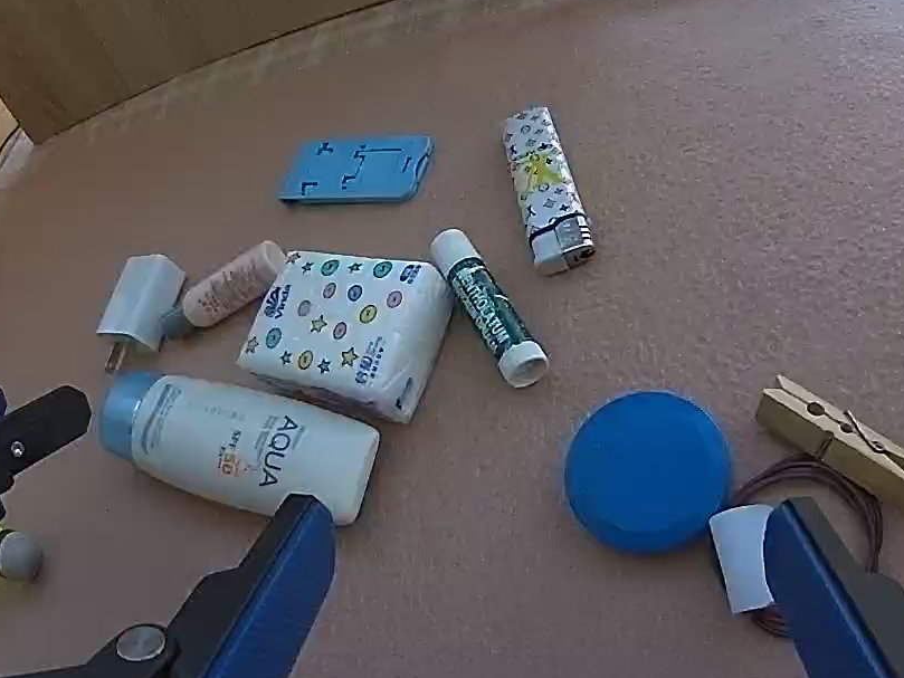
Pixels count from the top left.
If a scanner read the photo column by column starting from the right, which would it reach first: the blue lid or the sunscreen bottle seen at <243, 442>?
The blue lid
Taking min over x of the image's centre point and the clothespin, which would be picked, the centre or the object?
The centre
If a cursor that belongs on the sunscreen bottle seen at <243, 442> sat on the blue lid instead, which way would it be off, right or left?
Right
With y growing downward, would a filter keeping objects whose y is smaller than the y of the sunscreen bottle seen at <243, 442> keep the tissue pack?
Yes
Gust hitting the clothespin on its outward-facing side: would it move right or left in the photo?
Left
